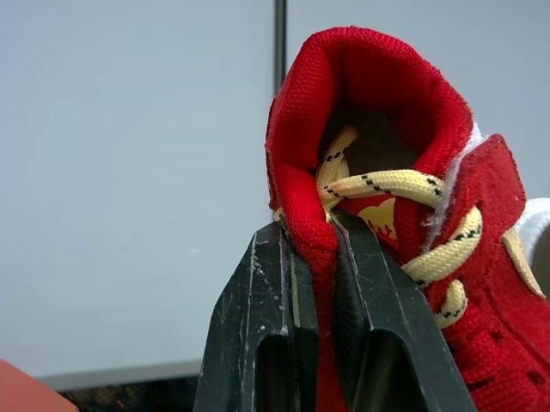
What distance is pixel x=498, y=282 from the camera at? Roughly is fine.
9 centimeters
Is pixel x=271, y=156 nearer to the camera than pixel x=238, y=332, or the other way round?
Pixel x=238, y=332
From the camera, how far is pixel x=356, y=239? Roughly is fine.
8 centimeters
